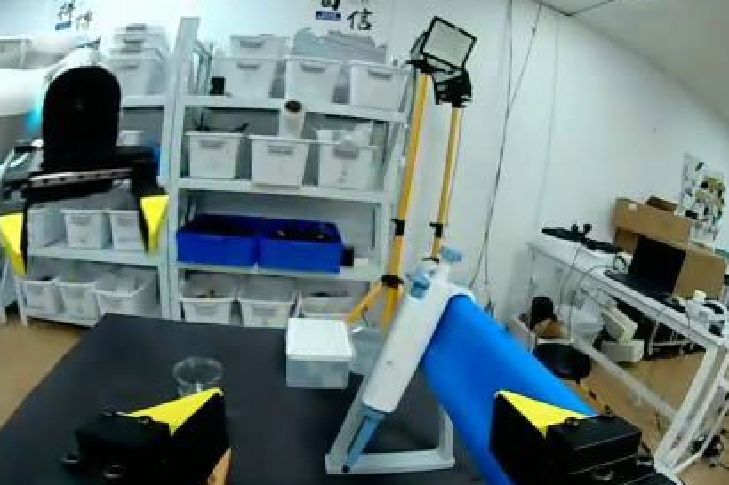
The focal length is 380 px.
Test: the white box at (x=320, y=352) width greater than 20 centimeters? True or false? false
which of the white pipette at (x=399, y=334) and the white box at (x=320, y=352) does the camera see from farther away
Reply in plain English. Given the white pipette at (x=399, y=334) and the white box at (x=320, y=352), the farther one from the lens is the white box.
